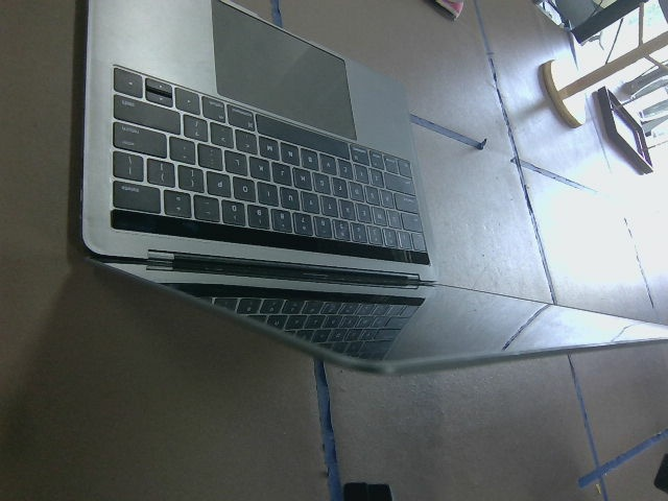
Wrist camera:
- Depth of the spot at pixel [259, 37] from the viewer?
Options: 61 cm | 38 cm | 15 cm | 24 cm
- 38 cm
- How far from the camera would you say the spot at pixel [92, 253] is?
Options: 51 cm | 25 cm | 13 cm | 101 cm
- 25 cm
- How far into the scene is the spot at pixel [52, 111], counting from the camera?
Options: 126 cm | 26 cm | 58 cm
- 26 cm
